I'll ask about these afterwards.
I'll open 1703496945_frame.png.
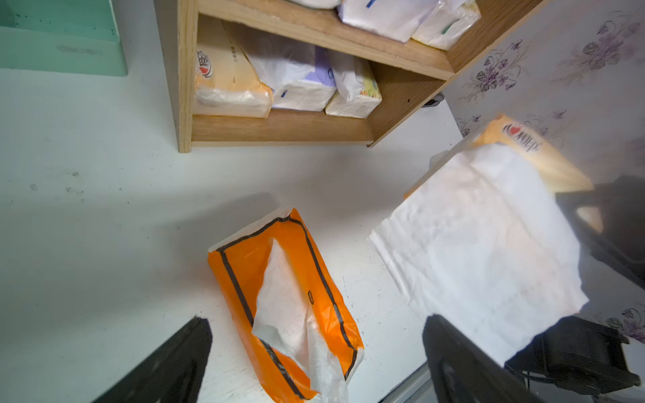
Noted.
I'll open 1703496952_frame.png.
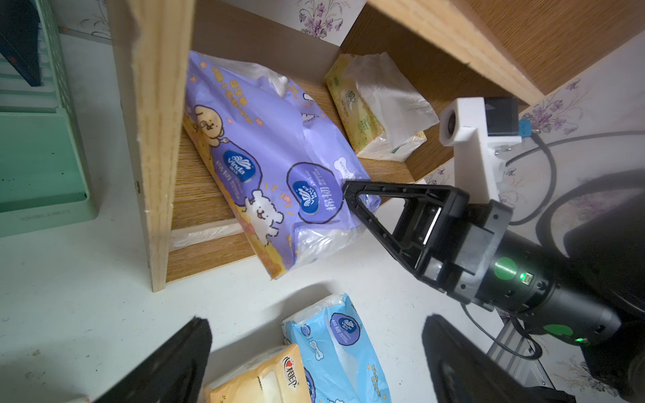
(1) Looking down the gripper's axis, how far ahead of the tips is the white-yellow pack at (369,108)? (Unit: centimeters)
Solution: around 20.3 centimeters
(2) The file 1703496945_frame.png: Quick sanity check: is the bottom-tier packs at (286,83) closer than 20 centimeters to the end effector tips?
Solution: nope
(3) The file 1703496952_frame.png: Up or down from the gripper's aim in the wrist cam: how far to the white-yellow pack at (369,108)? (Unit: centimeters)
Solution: up: 5.9 centimeters
